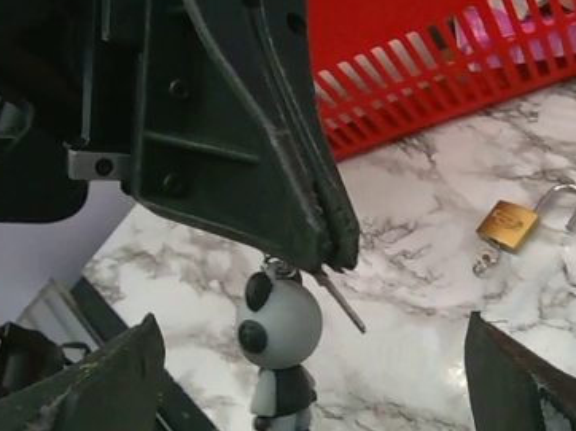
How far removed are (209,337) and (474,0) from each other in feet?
1.173

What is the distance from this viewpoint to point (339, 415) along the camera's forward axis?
1.447 feet

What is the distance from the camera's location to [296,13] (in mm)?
202

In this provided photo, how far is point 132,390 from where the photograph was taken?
0.417 ft

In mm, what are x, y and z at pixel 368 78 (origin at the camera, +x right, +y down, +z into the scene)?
(65, -109, 505)

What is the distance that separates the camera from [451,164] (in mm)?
520

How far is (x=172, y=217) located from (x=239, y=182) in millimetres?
28

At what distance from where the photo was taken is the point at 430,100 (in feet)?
1.722

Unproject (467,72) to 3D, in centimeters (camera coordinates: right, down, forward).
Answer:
(14.1, -11.3, 49.0)

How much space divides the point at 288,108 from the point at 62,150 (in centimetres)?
14.2

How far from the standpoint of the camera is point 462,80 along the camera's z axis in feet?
1.654

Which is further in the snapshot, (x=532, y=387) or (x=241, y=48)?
(x=241, y=48)

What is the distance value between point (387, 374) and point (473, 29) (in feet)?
0.853

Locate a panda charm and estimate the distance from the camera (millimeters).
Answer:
(279, 350), 175 millimeters

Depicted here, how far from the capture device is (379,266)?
50.1 cm

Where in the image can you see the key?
[341, 299]

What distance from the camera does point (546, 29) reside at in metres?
0.450

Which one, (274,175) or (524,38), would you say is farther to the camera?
(524,38)

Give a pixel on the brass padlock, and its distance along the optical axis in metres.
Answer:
(513, 223), 0.436 metres

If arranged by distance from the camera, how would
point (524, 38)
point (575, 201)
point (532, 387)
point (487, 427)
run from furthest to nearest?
point (524, 38) → point (575, 201) → point (487, 427) → point (532, 387)
